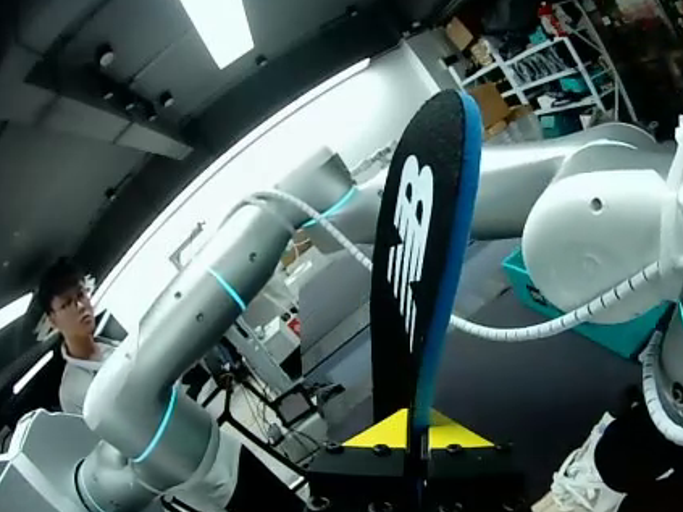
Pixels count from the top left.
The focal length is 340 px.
Measured from the camera, the farther of point (638, 346) and the shoe at (591, 495) is point (638, 346).
By my estimate, point (607, 107) is 2.40m from the camera.
Taking depth into account, point (638, 346) and the shoe at (591, 495) are 0.36m apart.
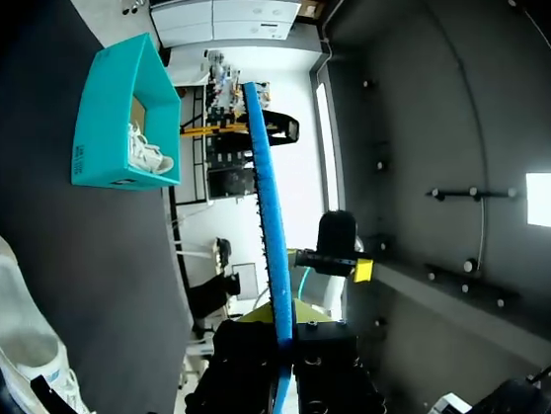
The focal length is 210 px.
Measured from the camera, the farther of point (412, 283) and point (451, 173) is point (412, 283).
By my estimate, point (230, 267) is 3.10m from the camera.
Taking depth into account, point (230, 267) and point (250, 207) are 0.97m apart.
